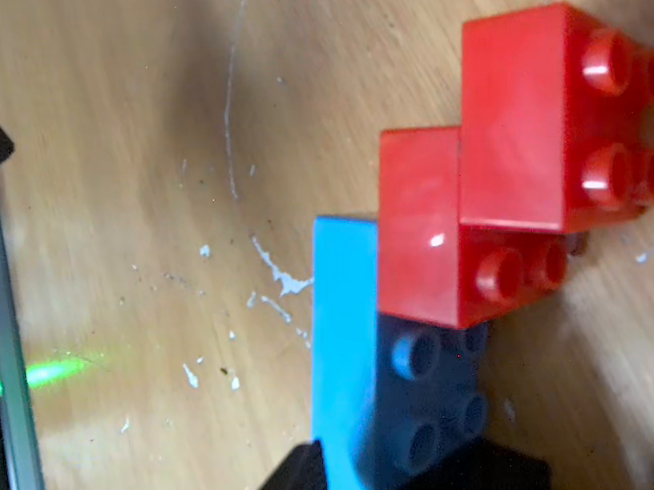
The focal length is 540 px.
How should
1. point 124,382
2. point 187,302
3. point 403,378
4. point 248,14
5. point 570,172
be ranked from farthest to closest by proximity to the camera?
point 124,382 → point 187,302 → point 248,14 → point 403,378 → point 570,172

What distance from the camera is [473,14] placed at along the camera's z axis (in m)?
0.11

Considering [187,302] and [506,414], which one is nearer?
[506,414]

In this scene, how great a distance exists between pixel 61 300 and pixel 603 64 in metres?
0.32

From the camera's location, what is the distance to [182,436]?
0.767ft

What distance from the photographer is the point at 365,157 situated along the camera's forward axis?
0.14m

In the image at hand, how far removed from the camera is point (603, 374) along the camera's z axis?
0.320 feet

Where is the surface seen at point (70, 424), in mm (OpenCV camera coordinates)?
(-119, 80, 327)

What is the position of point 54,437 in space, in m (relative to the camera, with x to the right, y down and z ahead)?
(-0.133, 0.089, 0.345)

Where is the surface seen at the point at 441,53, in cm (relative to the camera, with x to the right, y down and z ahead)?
(2.7, -4.2, 12.2)

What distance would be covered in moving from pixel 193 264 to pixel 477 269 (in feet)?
0.50

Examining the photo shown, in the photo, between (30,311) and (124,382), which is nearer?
(124,382)

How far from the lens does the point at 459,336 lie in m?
0.11

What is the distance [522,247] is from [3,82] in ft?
1.34

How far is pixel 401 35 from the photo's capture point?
13.1 cm

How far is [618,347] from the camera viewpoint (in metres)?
0.10

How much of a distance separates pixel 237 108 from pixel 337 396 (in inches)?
4.32

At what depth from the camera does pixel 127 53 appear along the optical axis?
0.26m

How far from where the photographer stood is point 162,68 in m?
0.23

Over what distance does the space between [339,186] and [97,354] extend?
0.19 m

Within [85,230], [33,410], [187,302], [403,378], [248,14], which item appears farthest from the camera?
[33,410]

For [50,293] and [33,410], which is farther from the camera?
[33,410]

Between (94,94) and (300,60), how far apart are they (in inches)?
6.36
